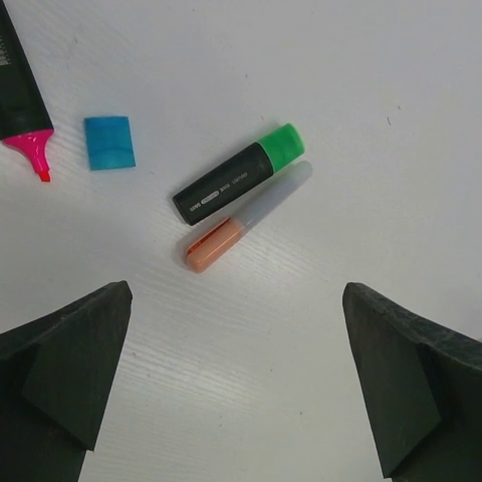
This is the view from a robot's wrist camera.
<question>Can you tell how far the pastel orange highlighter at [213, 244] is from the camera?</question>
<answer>26.5 cm</answer>
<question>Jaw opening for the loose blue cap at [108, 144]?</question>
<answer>2.7 cm</answer>
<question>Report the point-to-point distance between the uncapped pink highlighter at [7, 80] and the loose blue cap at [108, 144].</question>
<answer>5.7 cm</answer>
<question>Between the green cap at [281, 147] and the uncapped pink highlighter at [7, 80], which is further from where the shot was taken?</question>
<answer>the green cap</answer>
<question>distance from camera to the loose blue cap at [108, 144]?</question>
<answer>22.9 cm</answer>
